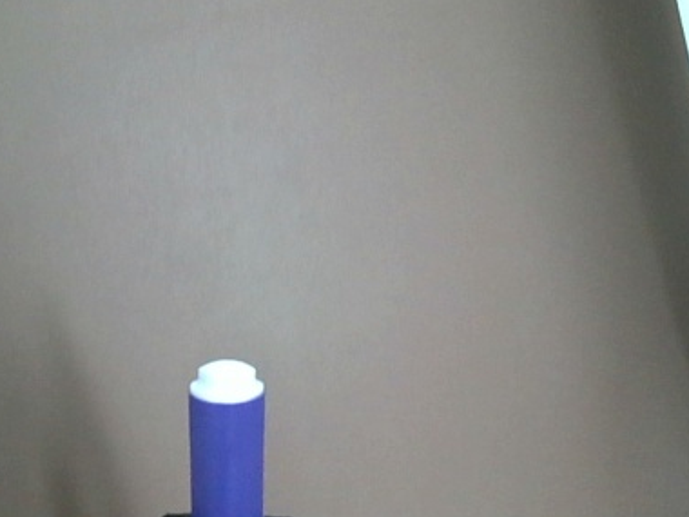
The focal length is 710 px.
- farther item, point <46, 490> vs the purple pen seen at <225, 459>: Point <46, 490>.
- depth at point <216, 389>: 136mm.
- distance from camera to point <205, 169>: 411mm.
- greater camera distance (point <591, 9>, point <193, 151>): Point <591, 9>.
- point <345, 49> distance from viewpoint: 438mm.
